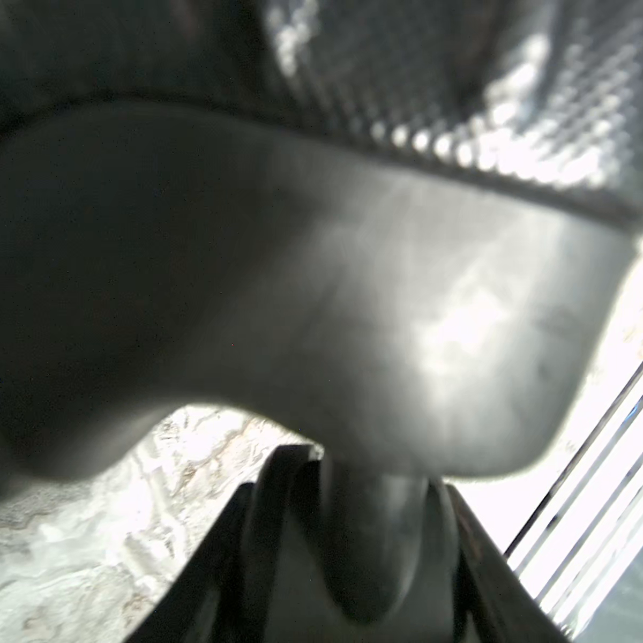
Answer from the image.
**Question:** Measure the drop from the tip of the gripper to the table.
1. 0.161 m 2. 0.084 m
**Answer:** 1

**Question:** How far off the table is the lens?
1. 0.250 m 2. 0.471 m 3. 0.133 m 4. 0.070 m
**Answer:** 1

